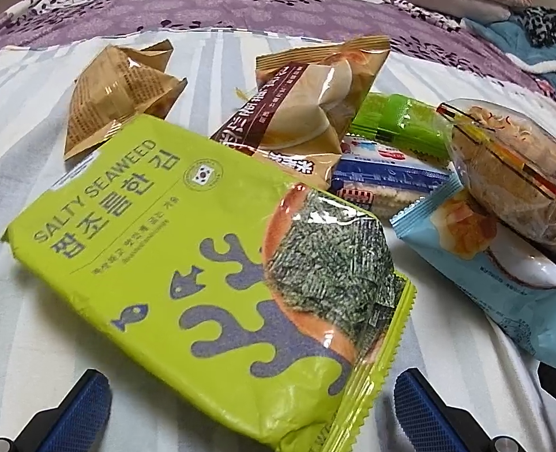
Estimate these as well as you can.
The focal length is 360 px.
Is the separation between the blue-white pack at 385,179 and the camera under 90 millimetres? Answer yes or no.
=> no
I need to know: is the green pack at 397,118 over 80 millimetres from the camera? Answer yes or no.
=> yes
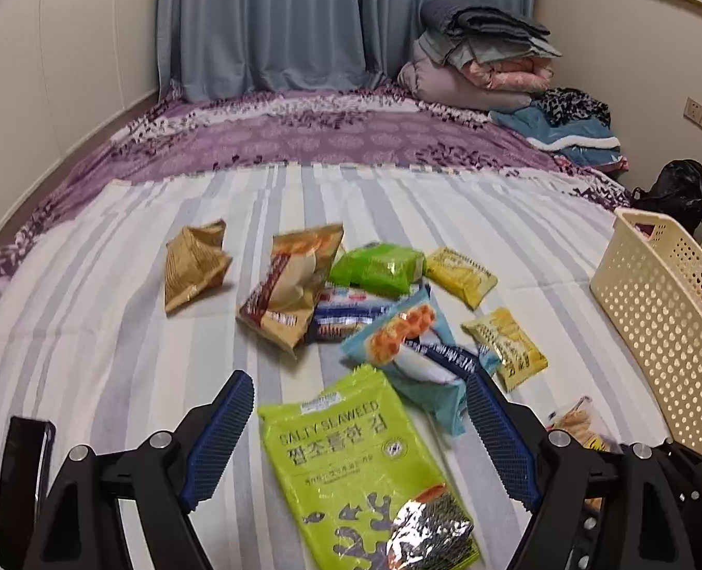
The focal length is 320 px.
Is the separation between the green seaweed bag at 369,495 and the camera under 290 millimetres? Answer yes or no.
=> yes
I need to know: is the striped bed sheet at 100,324 over 100 millimetres from the camera? Answer yes or no.
=> yes
